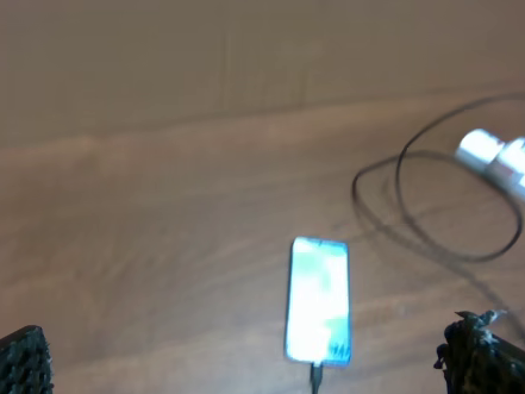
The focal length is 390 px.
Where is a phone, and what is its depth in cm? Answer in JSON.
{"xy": [319, 326], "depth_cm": 46.1}
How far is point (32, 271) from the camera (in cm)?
49.4
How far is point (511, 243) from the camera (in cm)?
55.3
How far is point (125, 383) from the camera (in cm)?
42.1
